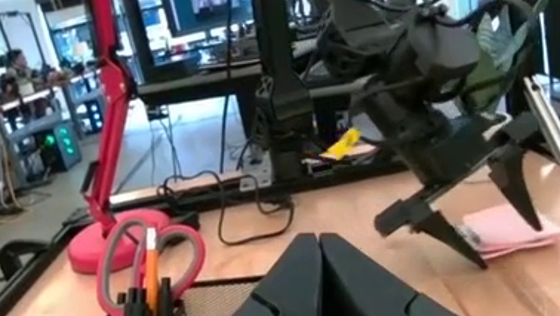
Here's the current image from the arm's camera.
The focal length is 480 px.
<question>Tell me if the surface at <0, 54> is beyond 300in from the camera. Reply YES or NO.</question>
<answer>NO</answer>
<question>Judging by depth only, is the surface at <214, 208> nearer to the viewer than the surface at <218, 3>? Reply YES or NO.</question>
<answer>YES</answer>
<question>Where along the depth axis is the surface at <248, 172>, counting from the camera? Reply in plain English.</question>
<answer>The distance from the camera to the surface at <248, 172> is 31in.</answer>
